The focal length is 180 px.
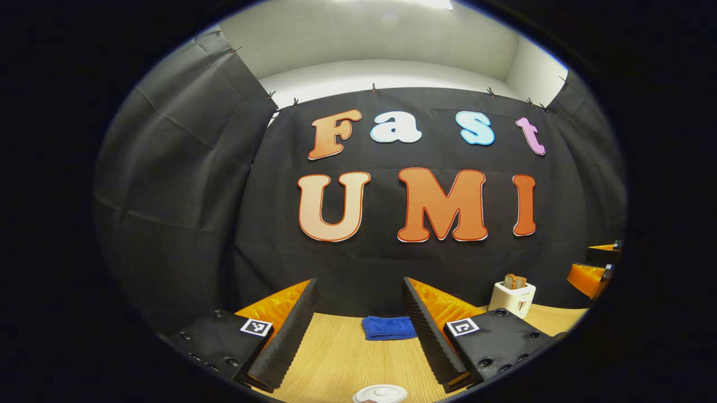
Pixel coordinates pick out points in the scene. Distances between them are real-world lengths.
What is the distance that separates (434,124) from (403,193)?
0.446m

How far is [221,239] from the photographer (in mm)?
592

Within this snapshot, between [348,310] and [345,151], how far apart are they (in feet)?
2.648

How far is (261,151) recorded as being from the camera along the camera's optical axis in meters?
0.839

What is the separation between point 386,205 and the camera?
26.53 inches

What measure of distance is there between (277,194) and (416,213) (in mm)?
620

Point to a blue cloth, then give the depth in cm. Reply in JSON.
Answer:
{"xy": [387, 327], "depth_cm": 48.7}

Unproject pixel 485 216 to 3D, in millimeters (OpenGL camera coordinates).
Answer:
(495, -57, -578)

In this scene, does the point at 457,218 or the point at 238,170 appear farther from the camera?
the point at 238,170

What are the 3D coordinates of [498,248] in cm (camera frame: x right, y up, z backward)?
(53.6, -19.5, -51.5)

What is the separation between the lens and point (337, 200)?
0.721 meters

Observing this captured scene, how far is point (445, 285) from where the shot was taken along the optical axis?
0.589 m

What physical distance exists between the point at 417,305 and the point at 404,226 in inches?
22.24

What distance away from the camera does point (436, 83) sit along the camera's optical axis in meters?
0.946

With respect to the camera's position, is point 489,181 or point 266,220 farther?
point 266,220

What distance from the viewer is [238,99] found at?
2.119ft

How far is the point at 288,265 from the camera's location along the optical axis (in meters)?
0.682

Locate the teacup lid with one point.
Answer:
[381,394]

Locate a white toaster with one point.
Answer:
(512, 299)

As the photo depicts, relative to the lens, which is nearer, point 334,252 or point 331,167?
point 334,252
